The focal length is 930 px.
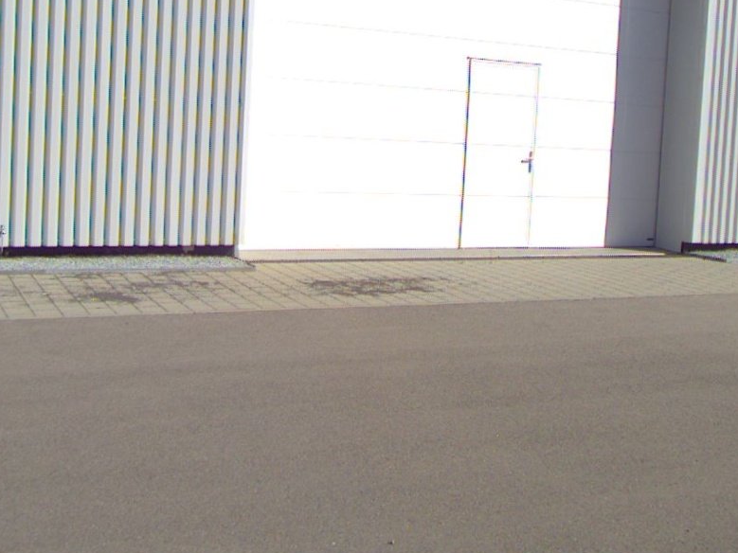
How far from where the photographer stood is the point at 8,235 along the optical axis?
8403mm

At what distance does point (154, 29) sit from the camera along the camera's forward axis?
28.8 feet

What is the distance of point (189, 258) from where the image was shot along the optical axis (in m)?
8.78

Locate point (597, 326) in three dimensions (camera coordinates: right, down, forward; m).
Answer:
(1.78, 0.36, 7.62)

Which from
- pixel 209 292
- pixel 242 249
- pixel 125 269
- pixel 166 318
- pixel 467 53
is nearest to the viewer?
pixel 166 318

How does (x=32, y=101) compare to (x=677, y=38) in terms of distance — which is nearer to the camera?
(x=32, y=101)

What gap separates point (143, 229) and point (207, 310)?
238 cm

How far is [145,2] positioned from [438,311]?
4.02 metres

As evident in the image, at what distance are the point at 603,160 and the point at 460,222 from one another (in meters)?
2.37

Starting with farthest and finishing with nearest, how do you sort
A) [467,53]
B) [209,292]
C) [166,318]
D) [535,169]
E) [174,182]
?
[535,169]
[467,53]
[174,182]
[209,292]
[166,318]

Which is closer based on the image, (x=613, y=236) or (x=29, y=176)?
(x=29, y=176)

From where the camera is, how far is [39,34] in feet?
27.0

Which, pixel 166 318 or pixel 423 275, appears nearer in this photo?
pixel 166 318

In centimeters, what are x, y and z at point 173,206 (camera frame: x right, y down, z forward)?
(-196, -67, 917)

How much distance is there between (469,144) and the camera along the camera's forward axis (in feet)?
38.0

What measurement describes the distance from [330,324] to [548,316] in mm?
1883

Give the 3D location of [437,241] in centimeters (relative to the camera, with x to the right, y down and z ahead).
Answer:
(80, -41, 1147)

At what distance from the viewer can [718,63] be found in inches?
493

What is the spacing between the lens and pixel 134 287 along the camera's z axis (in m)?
7.49

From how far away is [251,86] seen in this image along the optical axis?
1009 centimetres

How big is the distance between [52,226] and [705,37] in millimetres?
8658

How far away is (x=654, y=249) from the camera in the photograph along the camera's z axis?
40.1ft

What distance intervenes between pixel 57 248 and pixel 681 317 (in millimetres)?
5660
